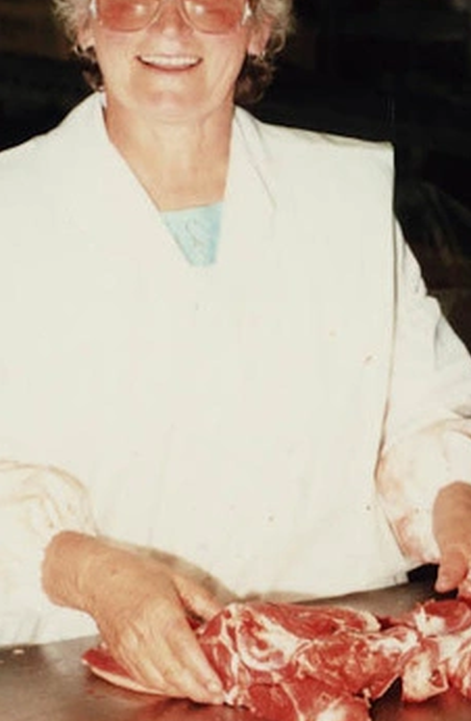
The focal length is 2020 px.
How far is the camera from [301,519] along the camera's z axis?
7.98ft

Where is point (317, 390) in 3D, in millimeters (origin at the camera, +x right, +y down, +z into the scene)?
(98, 36, 2414)

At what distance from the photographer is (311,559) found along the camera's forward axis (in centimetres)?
245

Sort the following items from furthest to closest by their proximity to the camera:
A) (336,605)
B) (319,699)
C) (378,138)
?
(378,138), (336,605), (319,699)

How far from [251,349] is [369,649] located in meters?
0.53

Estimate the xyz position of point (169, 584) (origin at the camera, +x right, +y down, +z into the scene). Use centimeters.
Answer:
(-6, 22, 197)

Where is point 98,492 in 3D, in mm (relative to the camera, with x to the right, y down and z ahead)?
(-158, 154, 2344)

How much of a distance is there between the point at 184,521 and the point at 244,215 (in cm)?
37

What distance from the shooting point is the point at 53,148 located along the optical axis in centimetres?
239

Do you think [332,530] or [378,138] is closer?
[332,530]

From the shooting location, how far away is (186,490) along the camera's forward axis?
2369 mm

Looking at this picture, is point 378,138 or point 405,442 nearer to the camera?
point 405,442

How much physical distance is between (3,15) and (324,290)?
4914 millimetres

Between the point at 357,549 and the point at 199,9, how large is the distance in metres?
0.67

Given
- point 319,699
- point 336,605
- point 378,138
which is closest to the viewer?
point 319,699

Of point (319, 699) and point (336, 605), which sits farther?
point (336, 605)

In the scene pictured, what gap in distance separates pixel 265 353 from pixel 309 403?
8 centimetres

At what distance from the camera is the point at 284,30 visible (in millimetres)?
2549

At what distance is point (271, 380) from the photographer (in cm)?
240

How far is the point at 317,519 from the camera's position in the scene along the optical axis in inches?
96.1

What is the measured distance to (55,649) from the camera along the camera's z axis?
2.08m

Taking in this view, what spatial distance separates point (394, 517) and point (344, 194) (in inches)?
15.8

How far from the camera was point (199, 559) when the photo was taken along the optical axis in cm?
239
